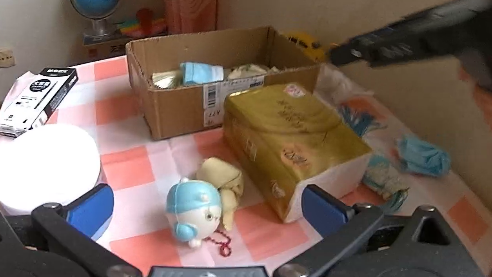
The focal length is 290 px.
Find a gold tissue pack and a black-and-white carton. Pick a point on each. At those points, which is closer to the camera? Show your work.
Gold tissue pack: at (289, 141), depth ≈ 24.5 cm
Black-and-white carton: at (39, 101), depth ≈ 35.9 cm
Comparison: 24.5 < 35.9
Closer to the camera: gold tissue pack
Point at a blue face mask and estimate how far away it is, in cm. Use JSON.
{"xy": [201, 72], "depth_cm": 37.3}
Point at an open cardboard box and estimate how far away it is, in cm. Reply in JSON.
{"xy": [231, 86], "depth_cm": 31.8}
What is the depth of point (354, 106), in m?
0.393
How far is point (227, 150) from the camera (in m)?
0.322
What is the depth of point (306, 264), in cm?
6.3
